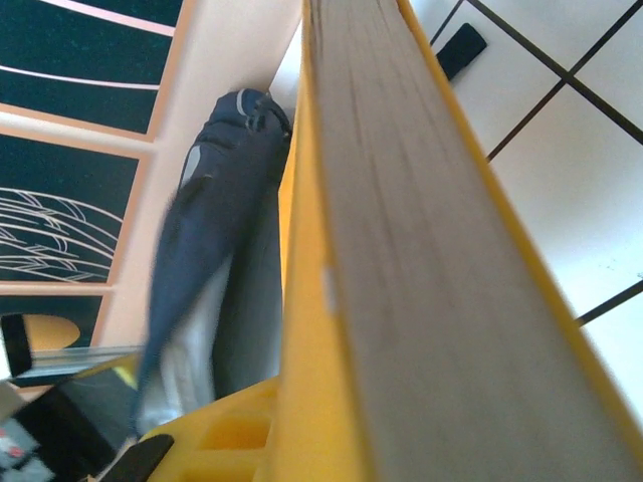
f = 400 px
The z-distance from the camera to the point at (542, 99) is 8.2 inches.
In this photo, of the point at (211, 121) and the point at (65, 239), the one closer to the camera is the point at (211, 121).
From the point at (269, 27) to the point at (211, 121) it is 5.1 inches.
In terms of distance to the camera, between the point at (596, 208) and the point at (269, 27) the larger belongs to the point at (269, 27).
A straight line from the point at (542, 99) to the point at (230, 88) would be 15.1 inches long.
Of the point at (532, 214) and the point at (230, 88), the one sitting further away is the point at (230, 88).
